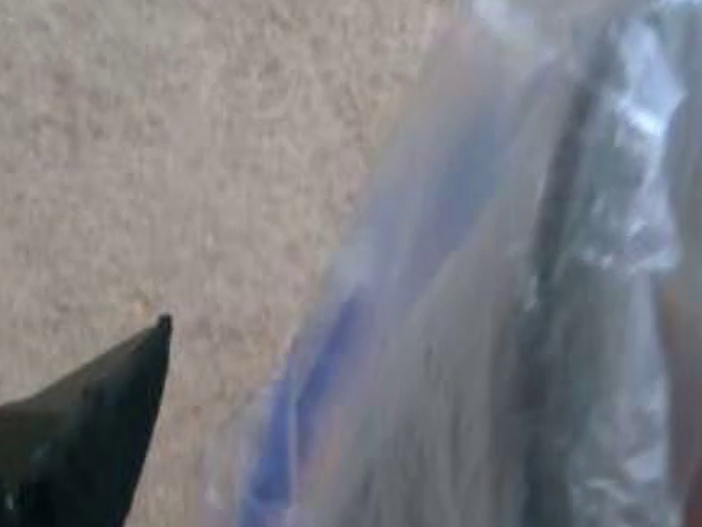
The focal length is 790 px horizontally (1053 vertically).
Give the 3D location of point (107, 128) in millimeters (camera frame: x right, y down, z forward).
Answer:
(-107, -44, 366)

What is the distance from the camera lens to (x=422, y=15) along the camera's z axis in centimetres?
45.8

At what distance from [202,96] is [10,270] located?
0.109 metres

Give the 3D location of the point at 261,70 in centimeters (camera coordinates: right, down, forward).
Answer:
(-4.3, -7.1, 40.6)

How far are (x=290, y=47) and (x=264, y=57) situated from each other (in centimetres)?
1.5

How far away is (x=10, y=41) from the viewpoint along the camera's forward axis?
36.2 centimetres

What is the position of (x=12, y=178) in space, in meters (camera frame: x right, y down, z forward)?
(-0.139, -0.025, 0.343)

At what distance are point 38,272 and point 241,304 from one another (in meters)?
0.084

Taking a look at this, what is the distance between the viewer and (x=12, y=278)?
0.329 meters

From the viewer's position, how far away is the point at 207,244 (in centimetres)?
36.5

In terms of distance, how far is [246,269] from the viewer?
36.8 centimetres

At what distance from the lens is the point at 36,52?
365 mm

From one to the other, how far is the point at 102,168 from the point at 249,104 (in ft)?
0.249

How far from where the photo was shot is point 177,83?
38.6cm

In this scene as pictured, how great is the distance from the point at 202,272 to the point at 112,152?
0.182 ft

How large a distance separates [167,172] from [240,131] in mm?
40

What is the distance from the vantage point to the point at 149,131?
0.373 metres

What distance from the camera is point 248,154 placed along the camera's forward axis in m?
0.389
